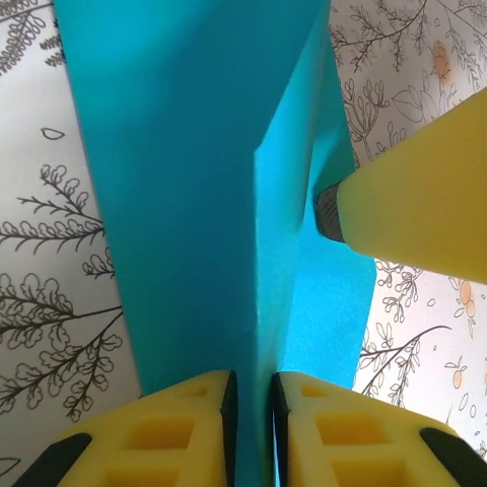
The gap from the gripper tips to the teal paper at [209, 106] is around 7 cm.
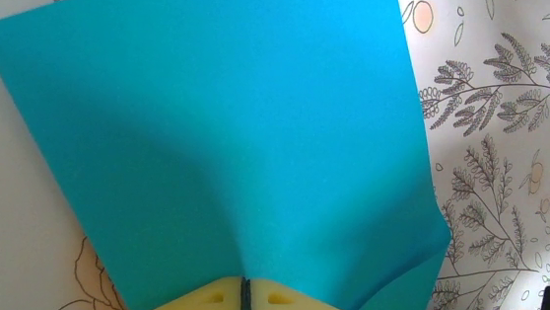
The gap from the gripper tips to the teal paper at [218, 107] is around 5 cm.
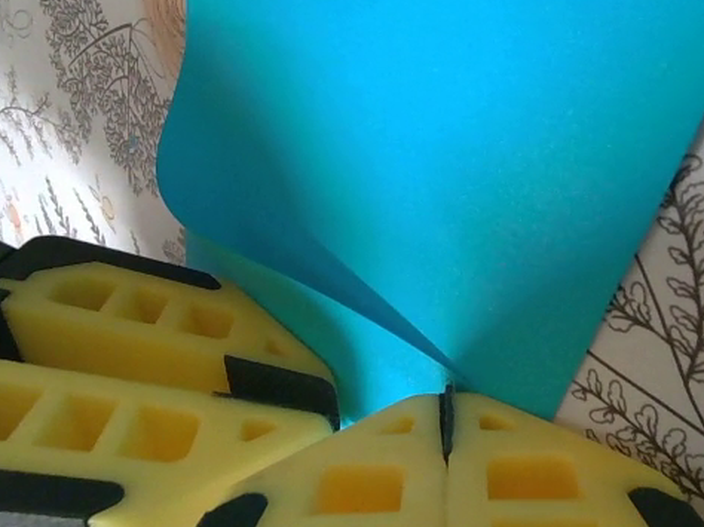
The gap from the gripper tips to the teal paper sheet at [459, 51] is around 6 cm.
